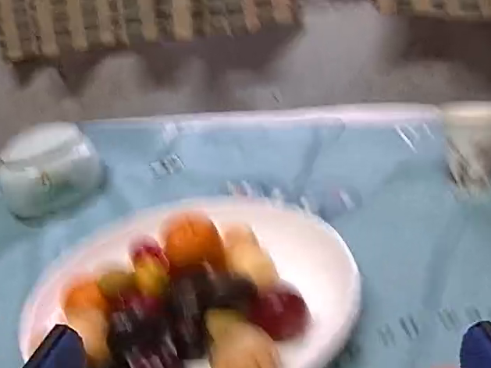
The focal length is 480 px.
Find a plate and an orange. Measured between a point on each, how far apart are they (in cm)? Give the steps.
Plate: pixel (312, 257), depth ≈ 37.9 cm
Orange: pixel (191, 239), depth ≈ 36.0 cm
Gap across the image ≈ 9.4 cm
Depth gap = 37.9 − 36.0 = 1.9 cm
Straight-line distance = √(gap across the image² + depth gap²) = √(9.4² + 1.9²) = 9.6 cm
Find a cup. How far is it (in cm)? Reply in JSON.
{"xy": [473, 123], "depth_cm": 42.8}
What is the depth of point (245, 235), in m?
0.390
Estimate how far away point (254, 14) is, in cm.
101.2
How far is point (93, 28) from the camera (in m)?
1.176
